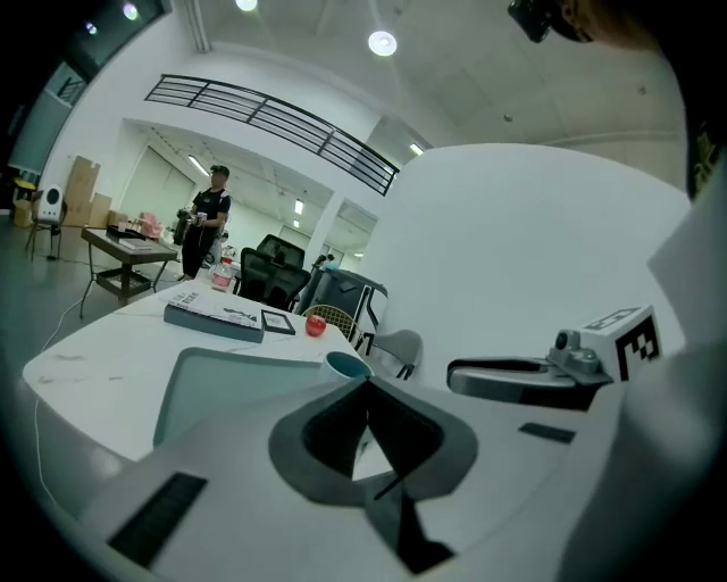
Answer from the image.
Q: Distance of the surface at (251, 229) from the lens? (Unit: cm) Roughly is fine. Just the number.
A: 489
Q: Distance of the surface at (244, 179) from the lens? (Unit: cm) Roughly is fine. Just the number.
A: 353
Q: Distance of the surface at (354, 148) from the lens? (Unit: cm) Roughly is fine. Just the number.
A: 280
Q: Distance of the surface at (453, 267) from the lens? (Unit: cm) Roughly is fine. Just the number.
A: 133
